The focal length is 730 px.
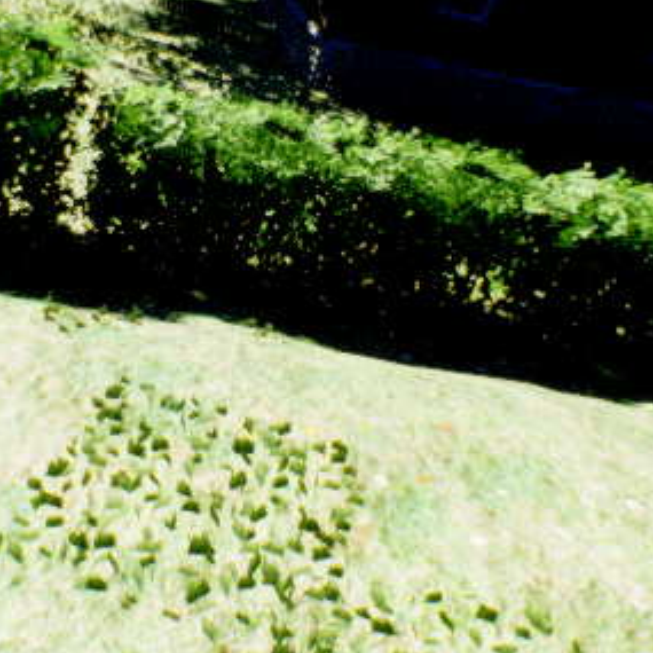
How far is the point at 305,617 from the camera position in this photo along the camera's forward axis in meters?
3.39

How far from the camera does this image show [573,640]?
3.56m

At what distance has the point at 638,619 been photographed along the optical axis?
151 inches

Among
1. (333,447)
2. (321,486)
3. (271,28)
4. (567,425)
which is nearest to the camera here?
(321,486)

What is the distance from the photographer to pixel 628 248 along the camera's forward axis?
7.74m

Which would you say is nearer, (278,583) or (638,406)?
(278,583)

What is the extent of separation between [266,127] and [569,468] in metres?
4.13

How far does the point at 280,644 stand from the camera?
3.13 metres

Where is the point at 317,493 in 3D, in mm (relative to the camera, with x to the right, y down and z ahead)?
(-80, 836, 4112)

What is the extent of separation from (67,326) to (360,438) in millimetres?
2457

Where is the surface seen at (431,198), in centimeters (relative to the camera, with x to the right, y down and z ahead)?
(98, -129, 714)

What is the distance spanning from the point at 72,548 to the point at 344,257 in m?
4.44

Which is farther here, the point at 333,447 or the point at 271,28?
the point at 271,28

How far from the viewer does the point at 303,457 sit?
14.1 ft

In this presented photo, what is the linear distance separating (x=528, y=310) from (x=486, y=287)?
716 millimetres

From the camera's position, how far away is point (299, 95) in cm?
1372

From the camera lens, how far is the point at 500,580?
3853 millimetres

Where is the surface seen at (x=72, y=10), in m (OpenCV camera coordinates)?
(-5.44, -6.77, 14.22)

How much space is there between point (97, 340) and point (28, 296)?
3.85ft

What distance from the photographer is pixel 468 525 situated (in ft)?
13.7

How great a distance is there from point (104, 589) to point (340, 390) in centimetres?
238

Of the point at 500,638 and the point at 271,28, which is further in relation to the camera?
the point at 271,28

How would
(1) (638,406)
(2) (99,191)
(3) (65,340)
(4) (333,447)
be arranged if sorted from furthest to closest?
(1) (638,406) → (2) (99,191) → (3) (65,340) → (4) (333,447)
